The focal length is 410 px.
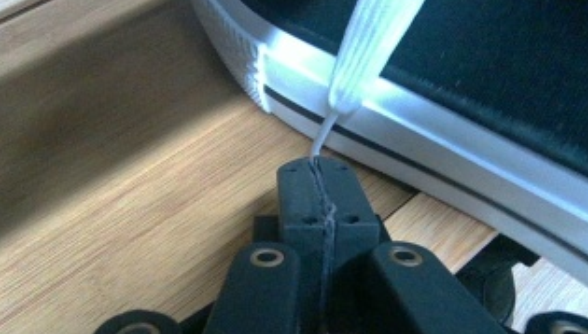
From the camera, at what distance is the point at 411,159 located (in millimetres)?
110

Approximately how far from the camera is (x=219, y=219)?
11.3cm

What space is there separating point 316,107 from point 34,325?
0.095 metres

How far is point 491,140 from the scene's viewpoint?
97 mm

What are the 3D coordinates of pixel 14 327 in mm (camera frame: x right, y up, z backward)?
(-72, -41, -98)

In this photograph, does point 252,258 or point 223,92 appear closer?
point 252,258

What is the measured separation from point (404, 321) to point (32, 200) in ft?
0.381

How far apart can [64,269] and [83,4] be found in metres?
0.128

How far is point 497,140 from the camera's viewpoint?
0.315 feet

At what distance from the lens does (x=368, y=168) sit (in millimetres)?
123

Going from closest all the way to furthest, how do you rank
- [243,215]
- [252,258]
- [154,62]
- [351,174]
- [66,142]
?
1. [252,258]
2. [351,174]
3. [243,215]
4. [66,142]
5. [154,62]

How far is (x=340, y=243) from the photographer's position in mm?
76

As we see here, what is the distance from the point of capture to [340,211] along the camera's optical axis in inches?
3.11

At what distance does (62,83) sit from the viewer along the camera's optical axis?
15.1 centimetres

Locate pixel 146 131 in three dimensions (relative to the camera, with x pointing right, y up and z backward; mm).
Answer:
(-49, 12, -134)

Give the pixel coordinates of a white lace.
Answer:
(374, 32)

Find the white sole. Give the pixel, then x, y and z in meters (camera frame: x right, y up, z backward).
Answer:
(439,144), at (0.036, 0.005, -0.101)

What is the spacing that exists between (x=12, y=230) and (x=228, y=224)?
0.215 ft

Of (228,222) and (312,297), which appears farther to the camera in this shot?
(228,222)
